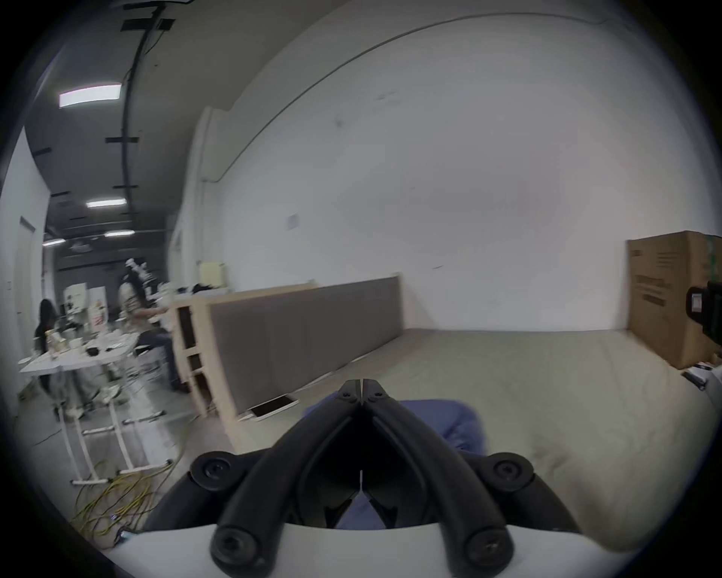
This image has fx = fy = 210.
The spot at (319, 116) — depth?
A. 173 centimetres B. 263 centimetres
A. 173 centimetres
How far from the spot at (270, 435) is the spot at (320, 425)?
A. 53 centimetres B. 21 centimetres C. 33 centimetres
A. 53 centimetres
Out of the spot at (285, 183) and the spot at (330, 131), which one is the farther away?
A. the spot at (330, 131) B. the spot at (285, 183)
B. the spot at (285, 183)
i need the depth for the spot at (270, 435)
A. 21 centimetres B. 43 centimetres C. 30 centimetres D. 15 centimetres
B. 43 centimetres
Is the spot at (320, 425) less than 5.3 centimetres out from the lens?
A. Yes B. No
B. No
